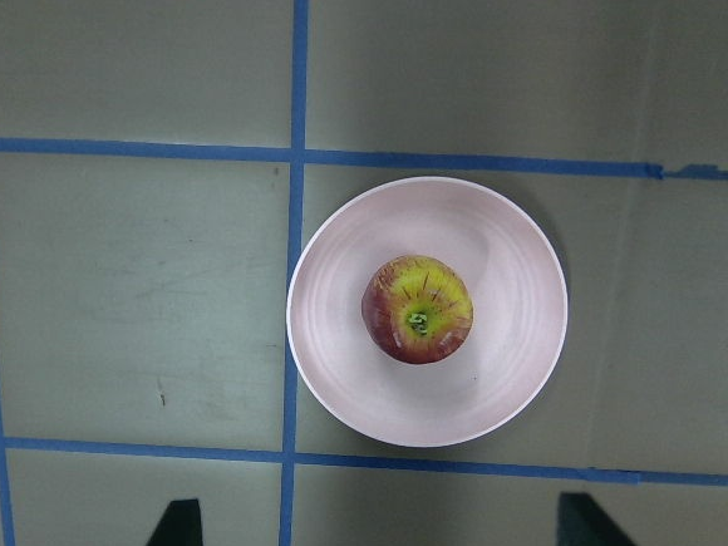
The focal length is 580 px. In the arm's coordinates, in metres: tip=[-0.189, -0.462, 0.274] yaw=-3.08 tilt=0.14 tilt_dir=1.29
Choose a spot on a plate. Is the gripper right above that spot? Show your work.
Plate: pixel (449, 401)
Spot straight below the gripper: (364, 307)
Gap right in the picture ≈ 0.067 m
Gap up in the picture ≈ -0.087 m
Picture right, in the arm's axes = (cos(yaw), sin(yaw)) = (cos(-3.08), sin(-3.08)) = (-0.998, -0.062)
Picture up, in the arm's axes = (-sin(yaw), cos(yaw)) = (0.062, -0.998)
Move = gap right · picture right + gap up · picture up = 0.067 · (-0.998, -0.062) + (-0.087) · (0.062, -0.998) = (-0.072, 0.083) m
Target = tip + move = (-0.189, -0.462) + (-0.072, 0.083) = (-0.261, -0.379) m
Distance to move = √((-0.072)² + 0.083²) = 0.110 m
Lined up (within 0.02 m)? 0.110 ≥ 0.02, so no
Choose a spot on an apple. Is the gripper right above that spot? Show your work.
Apple: pixel (417, 300)
Spot straight below the gripper: (364, 307)
Gap right in the picture ≈ 0.033 m
Gap up in the picture ≈ 0.008 m
Picture right, in the arm's axes = (cos(yaw), sin(yaw)) = (cos(-3.08), sin(-3.08)) = (-0.998, -0.062)
Picture up, in the arm's axes = (-sin(yaw), cos(yaw)) = (0.062, -0.998)
Move = gap right · picture right + gap up · picture up = 0.033 · (-0.998, -0.062) + 0.008 · (0.062, -0.998) = (-0.032, -0.010) m
Target = tip + move = (-0.189, -0.462) + (-0.032, -0.010) = (-0.221, -0.472) m
Distance to move = √((-0.032)² + (-0.010)²) = 0.034 m
Lined up (within 0.02 m)? 0.034 ≥ 0.02, so no
